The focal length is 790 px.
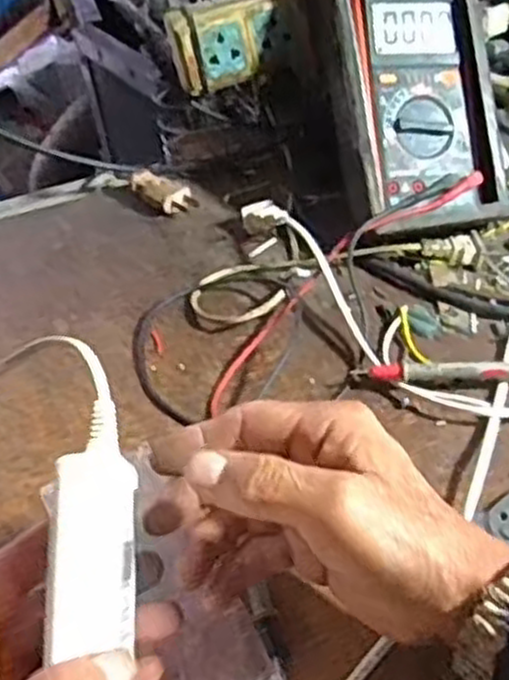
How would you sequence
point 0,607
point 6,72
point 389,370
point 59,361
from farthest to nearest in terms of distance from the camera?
point 6,72 → point 59,361 → point 389,370 → point 0,607

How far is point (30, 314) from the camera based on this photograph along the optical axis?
22.07 inches

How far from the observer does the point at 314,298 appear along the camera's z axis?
0.55m

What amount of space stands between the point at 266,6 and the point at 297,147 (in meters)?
0.11

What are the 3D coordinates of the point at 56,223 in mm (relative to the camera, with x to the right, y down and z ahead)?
(-155, -90, 653)

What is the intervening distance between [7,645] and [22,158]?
177.0 cm

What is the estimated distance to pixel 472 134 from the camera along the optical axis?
573 mm

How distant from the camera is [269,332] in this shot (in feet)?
1.72

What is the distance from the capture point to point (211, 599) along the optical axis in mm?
331

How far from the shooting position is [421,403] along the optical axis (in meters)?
0.47

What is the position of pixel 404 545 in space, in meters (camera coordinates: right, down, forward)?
(0.055, 0.076, 0.282)

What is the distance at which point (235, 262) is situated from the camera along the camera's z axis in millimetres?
593

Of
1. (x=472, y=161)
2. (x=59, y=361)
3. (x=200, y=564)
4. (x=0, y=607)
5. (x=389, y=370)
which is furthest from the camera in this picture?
(x=472, y=161)

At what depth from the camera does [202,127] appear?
0.67 metres

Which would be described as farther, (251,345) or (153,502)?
(251,345)

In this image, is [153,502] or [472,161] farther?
[472,161]

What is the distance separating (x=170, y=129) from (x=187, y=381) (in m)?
0.28

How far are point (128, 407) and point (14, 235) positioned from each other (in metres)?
0.22

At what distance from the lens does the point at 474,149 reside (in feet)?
1.88

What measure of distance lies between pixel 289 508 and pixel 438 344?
0.818ft

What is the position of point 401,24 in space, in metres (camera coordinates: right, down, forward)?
(0.105, -0.221, 0.570)

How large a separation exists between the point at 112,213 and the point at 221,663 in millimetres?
408

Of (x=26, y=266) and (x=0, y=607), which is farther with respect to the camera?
(x=26, y=266)
